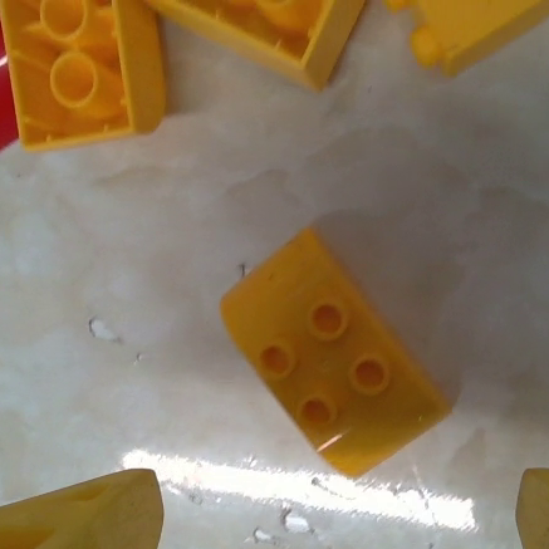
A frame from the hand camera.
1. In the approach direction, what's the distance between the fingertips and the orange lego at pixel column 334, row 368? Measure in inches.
1.2
